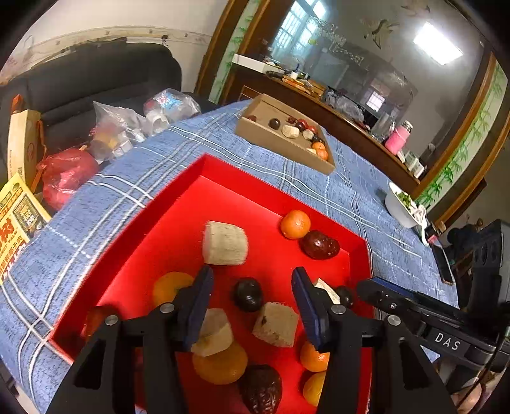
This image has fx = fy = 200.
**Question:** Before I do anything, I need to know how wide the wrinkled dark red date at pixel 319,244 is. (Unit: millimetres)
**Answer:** 30 millimetres.

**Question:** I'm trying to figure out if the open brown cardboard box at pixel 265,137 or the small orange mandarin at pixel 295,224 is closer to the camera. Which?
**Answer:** The small orange mandarin.

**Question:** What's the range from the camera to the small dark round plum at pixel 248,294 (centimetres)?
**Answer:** 13.5 centimetres.

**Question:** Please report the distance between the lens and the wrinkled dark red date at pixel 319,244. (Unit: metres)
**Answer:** 0.197 metres.

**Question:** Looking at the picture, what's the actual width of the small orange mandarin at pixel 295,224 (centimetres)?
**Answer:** 3.4 centimetres.

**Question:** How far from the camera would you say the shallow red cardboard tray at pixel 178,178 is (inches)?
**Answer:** 6.7 inches.

